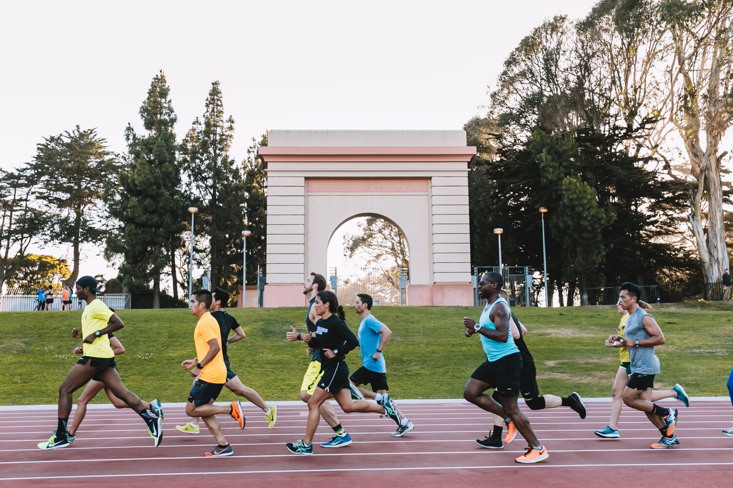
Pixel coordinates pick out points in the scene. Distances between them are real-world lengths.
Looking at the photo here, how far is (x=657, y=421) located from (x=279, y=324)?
1464 cm

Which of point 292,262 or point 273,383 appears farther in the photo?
point 292,262

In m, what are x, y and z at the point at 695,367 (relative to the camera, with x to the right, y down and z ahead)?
(7.88, 2.95, 15.78)

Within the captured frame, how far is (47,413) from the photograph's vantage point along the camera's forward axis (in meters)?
11.2

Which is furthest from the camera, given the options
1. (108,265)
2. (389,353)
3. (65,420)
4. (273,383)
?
(108,265)

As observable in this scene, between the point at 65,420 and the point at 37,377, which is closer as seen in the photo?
the point at 65,420

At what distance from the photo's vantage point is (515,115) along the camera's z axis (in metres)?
41.1

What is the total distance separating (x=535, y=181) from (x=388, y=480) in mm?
30517

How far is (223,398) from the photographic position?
13.4m

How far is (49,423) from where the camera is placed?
32.4 feet

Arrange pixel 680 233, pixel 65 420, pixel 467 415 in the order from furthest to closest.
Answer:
pixel 680 233
pixel 467 415
pixel 65 420

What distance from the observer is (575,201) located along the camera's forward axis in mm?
30547

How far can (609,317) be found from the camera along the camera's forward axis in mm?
22609

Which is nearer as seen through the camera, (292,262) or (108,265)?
(292,262)

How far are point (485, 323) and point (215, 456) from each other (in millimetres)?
3255

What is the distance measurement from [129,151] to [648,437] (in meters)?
37.7

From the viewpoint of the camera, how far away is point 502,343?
709 cm

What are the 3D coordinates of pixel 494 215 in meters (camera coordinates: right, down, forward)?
(7.52, -1.69, 38.62)

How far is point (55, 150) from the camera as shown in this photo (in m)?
49.8

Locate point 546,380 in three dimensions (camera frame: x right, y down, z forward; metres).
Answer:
(3.92, 2.99, 14.37)

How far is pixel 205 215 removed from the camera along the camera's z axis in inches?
1684

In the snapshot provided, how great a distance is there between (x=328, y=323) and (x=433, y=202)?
21.4 m

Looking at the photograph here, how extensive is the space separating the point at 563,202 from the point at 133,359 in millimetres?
21518
